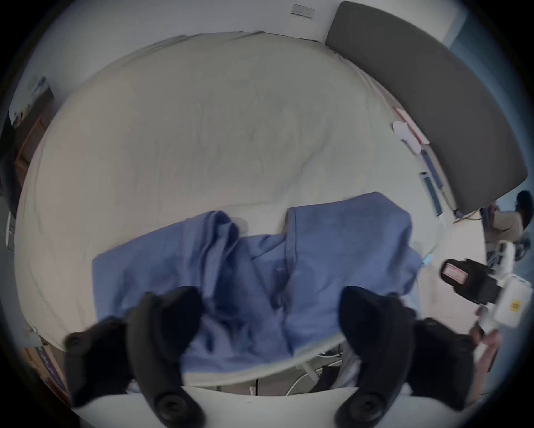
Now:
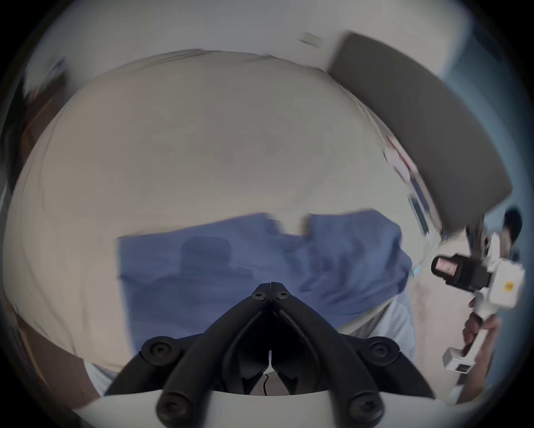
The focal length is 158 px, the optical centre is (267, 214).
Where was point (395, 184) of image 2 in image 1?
[401, 158]
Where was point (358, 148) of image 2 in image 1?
[350, 118]
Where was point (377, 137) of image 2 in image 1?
[380, 106]
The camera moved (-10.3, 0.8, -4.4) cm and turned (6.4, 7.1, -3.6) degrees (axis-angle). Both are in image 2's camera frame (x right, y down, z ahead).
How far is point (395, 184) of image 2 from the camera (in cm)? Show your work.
In image 1: (401, 158)
Lens distortion: too large to triangulate
Depth: about 44.8 cm
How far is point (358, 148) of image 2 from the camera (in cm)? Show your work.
In image 1: (350, 118)
Lens distortion: too large to triangulate
Depth: about 43.7 cm
